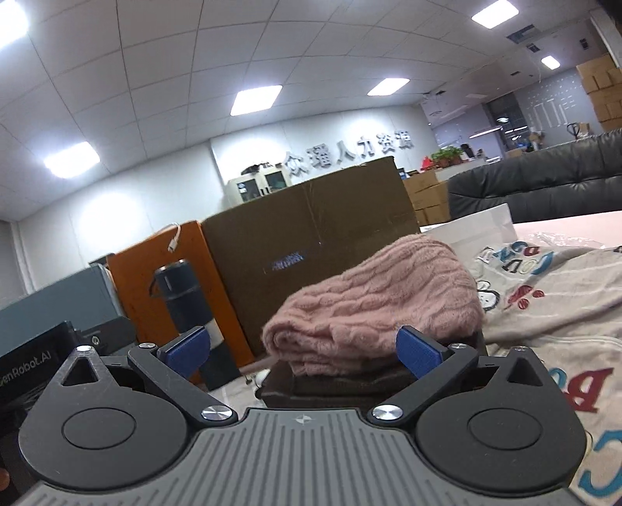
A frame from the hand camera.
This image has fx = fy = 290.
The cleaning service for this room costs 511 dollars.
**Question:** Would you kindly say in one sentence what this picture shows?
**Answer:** The picture shows a robotic gripper in front of folded soft fabrics and other items in a brightly lit indoor room.

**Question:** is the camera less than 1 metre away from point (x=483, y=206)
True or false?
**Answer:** false

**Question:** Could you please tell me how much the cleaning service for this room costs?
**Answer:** The cleaning service costs 511 dollars.

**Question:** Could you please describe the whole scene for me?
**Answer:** A two-fingered gripper with dark grey parts and blue tips reaches toward a folded, fluffy pink item resting on something dark brown. Around it are a dark bottle-like container, a large brown cardboard panel, an orange-brown panel and a pale cloth with colourful prints. Behind them is an indoor room with a white tiled ceiling, bright light panels, a black sofa and stacked cardboard boxes.

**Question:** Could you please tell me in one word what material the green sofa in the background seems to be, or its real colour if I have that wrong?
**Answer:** Black

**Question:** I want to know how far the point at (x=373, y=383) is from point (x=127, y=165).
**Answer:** 4.19 metres

